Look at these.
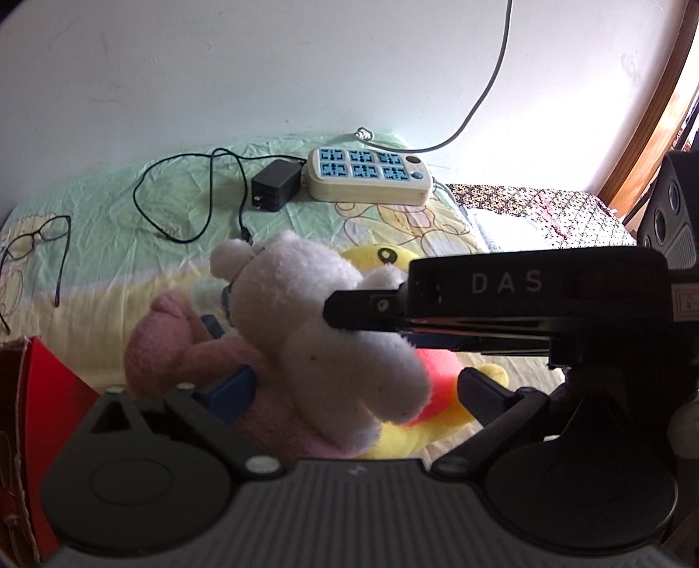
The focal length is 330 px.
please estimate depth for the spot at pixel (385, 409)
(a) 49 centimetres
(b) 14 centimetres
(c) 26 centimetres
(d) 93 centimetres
(b) 14 centimetres
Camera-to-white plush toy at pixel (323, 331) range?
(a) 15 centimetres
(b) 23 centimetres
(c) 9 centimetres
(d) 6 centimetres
(a) 15 centimetres
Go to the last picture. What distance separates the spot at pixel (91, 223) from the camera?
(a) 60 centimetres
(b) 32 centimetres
(b) 32 centimetres
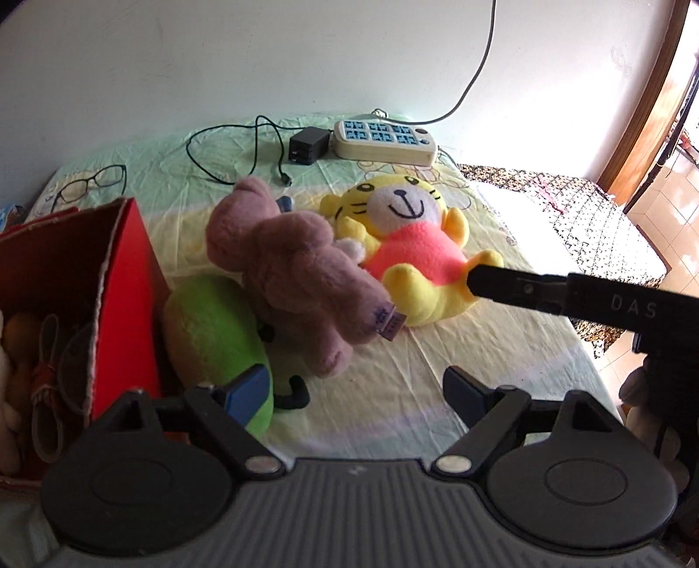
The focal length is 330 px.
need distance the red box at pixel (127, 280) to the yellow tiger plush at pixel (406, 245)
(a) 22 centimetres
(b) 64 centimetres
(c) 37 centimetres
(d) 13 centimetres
(a) 22 centimetres
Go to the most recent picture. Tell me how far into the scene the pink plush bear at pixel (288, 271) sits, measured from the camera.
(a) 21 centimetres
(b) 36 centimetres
(a) 21 centimetres
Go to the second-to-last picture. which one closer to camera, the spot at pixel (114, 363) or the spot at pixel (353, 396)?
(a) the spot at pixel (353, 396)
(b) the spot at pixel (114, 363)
(a) the spot at pixel (353, 396)
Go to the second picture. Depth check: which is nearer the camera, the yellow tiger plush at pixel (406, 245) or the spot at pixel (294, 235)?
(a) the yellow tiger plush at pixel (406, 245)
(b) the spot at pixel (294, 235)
(b) the spot at pixel (294, 235)
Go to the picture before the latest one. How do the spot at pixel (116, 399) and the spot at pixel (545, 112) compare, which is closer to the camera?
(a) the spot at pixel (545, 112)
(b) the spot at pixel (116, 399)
(b) the spot at pixel (116, 399)
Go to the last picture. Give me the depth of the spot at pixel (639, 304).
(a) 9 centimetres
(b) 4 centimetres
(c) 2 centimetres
(a) 9 centimetres
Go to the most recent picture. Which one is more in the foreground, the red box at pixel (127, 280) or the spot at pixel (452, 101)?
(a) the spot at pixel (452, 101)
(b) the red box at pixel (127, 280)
(b) the red box at pixel (127, 280)
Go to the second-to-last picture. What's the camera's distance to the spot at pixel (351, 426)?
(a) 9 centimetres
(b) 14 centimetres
(b) 14 centimetres
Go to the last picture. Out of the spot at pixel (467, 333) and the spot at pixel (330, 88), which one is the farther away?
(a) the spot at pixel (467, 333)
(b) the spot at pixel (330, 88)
(b) the spot at pixel (330, 88)
